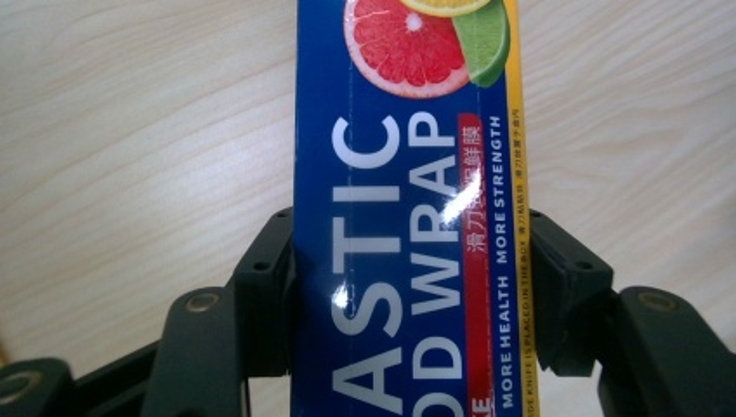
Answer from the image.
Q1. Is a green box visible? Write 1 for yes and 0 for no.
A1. 0

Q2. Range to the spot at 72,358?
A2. roughly 179 millimeters

